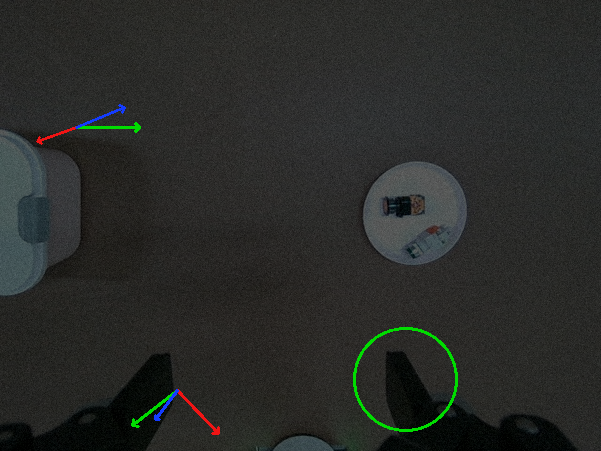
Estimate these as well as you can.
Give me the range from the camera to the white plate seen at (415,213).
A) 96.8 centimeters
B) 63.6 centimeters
B)
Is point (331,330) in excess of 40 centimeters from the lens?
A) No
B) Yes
B)
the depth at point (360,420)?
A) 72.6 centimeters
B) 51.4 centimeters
A)
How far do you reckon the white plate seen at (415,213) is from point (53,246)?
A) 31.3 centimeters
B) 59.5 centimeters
B)
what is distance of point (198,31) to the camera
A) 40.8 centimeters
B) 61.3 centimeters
B)
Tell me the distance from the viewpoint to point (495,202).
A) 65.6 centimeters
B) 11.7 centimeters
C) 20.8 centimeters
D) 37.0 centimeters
A)
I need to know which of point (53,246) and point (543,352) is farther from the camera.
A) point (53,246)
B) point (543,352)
B)
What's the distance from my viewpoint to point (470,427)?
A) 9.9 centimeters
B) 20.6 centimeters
A)
